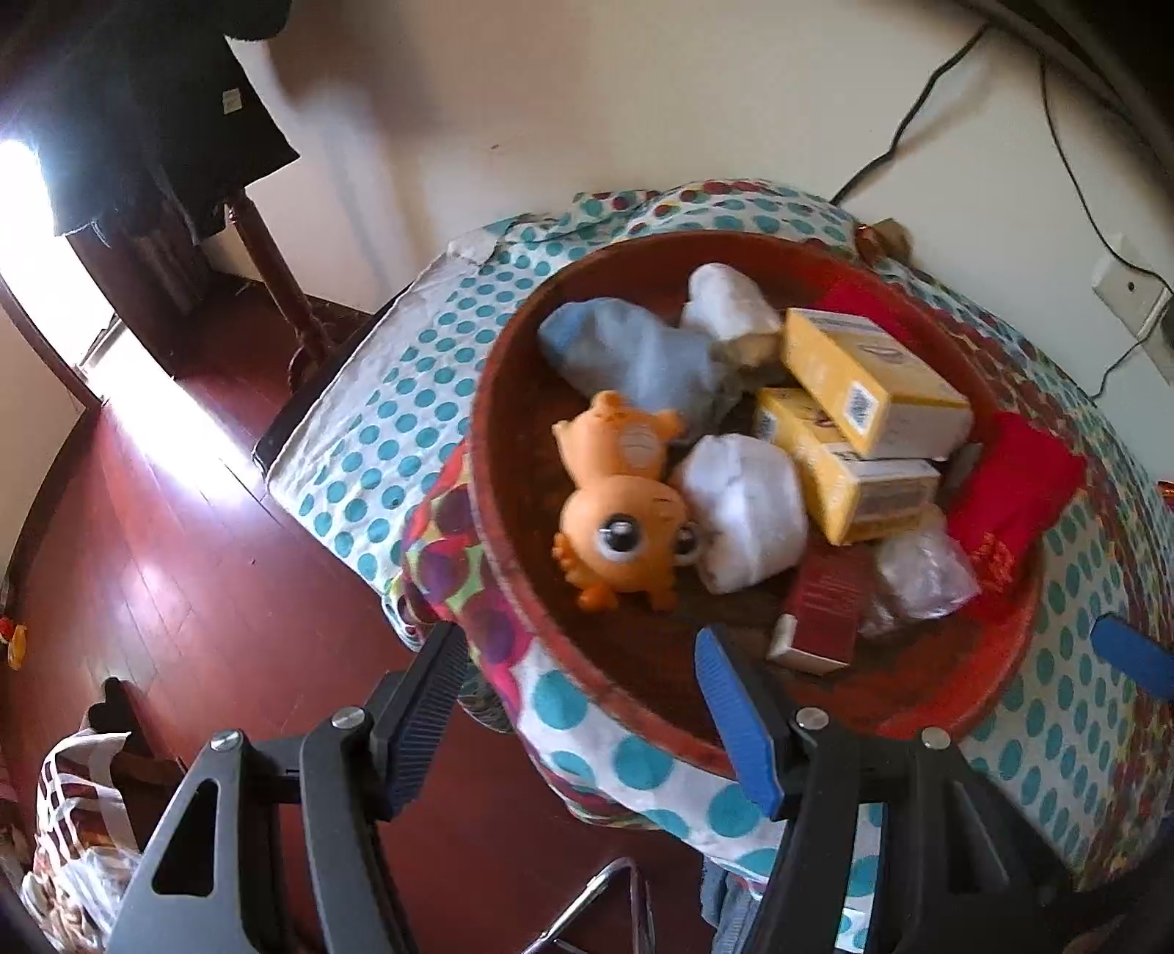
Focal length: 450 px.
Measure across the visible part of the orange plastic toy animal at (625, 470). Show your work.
True span: about 7.3 cm
Edge pixels: (625, 402), (625, 592)
Apparent span = 592 - 402 = 190 px
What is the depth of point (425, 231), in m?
0.688
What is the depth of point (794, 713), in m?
0.073
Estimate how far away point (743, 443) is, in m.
0.168
